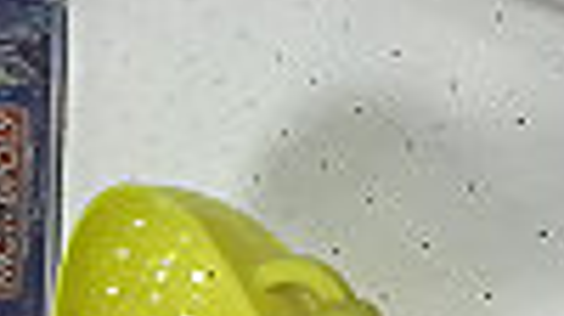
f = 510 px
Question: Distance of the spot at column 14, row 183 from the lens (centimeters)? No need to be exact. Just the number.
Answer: 30

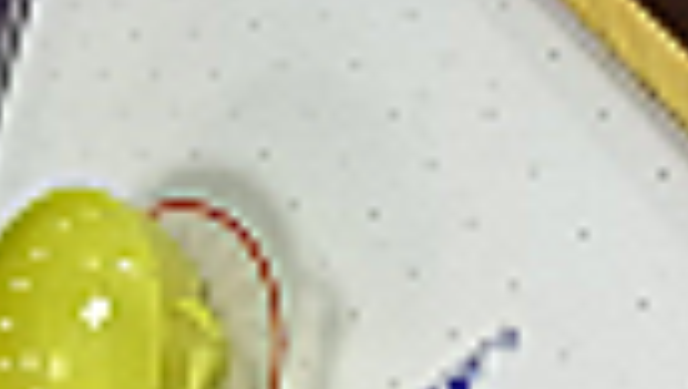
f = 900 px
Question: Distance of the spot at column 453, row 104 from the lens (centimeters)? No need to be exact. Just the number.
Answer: 30

